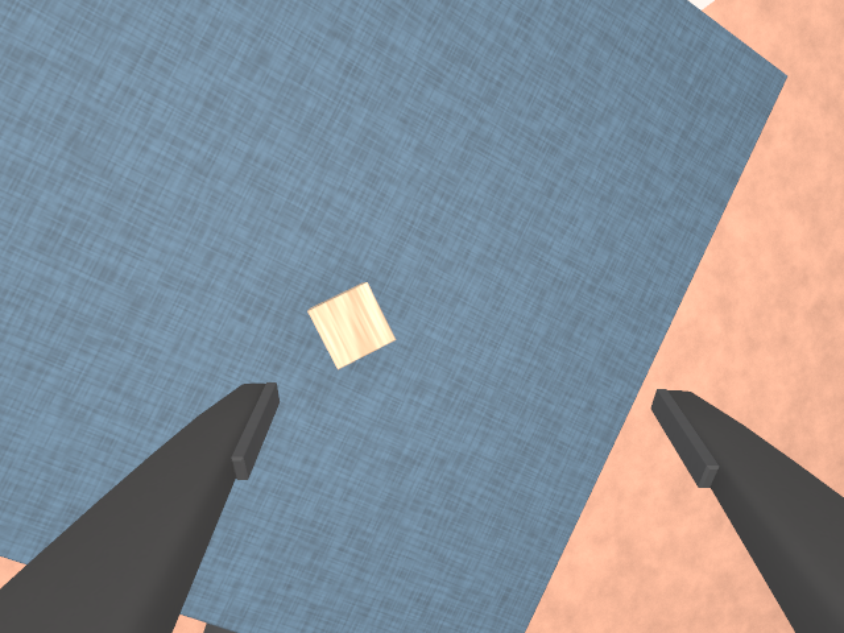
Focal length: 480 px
remaining fingertip advance to the block seen at (351, 325) (inches) = 5.8
finger alignment to the spot at (252, 594) (inches) = left: 4.7, down: 9.3
the block seen at (351, 325) left/right from fingers (inches) = left: 2.0
the spot at (54, 235) sideways correction (inches) = left: 8.7
L/R offset from the gripper to the spot at (364, 28) (inches) = left: 1.9
camera depth of the spot at (364, 28) (inches) = 12.0
the spot at (54, 235) observed depth (inches) = 10.9
depth at the spot at (252, 594) (inches) = 12.2
